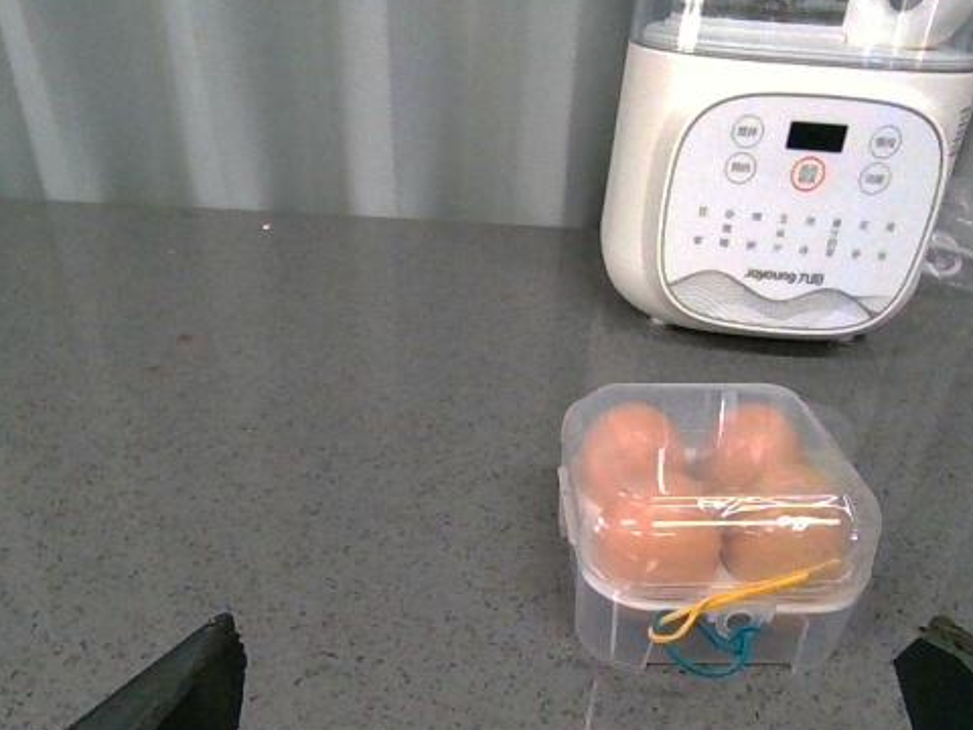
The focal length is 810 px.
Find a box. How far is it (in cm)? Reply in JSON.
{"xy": [706, 493], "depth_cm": 27.0}
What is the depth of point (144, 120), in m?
0.709
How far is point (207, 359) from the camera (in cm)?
47.8
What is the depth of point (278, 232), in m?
0.700
